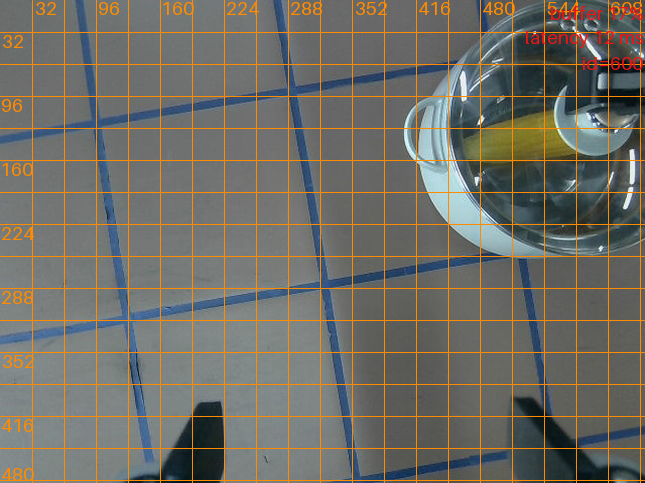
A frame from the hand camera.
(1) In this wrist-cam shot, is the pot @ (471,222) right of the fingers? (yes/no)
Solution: yes
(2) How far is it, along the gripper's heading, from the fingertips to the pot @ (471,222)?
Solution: Roughly 31.6 cm.
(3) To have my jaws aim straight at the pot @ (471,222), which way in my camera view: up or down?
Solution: Up, toward the pot @ (471,222).
